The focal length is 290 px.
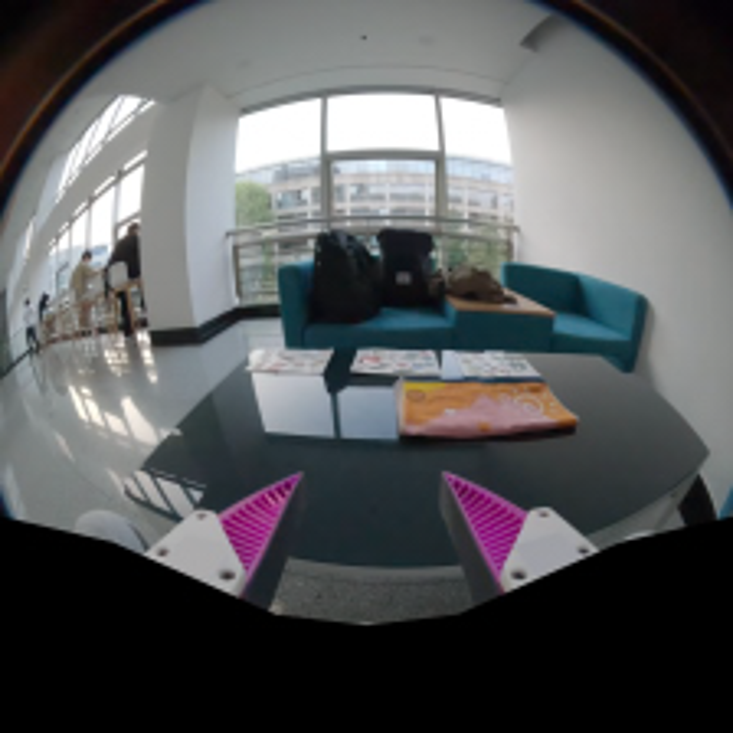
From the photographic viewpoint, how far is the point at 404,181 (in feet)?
8.581

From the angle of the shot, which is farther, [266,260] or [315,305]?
[266,260]

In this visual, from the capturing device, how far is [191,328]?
237.6 centimetres

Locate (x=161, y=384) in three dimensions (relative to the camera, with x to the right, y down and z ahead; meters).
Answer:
(-1.451, 0.134, 1.638)

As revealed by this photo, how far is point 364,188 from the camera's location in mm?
2693

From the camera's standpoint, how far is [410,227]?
2.790 meters

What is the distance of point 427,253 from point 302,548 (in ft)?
4.792

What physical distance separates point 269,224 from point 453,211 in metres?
2.035

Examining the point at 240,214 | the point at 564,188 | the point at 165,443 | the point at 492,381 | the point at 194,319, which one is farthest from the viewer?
the point at 240,214

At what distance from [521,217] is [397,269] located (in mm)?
1976

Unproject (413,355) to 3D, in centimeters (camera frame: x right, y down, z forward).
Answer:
(12.3, -2.8, 74.6)

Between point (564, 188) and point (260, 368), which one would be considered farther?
point (564, 188)

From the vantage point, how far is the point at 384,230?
1.433 metres

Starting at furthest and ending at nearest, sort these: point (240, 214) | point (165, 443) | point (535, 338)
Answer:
point (240, 214) → point (535, 338) → point (165, 443)

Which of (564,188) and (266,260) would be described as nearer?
(564,188)

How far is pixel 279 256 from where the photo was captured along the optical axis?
9.884 feet

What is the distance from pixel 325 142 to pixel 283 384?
3128 mm

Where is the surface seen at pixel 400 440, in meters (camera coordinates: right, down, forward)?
(0.052, 0.116, 0.434)

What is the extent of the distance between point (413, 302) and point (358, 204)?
6.573 ft

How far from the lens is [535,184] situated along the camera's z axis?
1875 mm

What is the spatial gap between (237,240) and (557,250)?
331.3cm

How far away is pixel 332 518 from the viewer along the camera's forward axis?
0.975ft

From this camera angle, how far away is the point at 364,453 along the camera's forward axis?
40.7cm
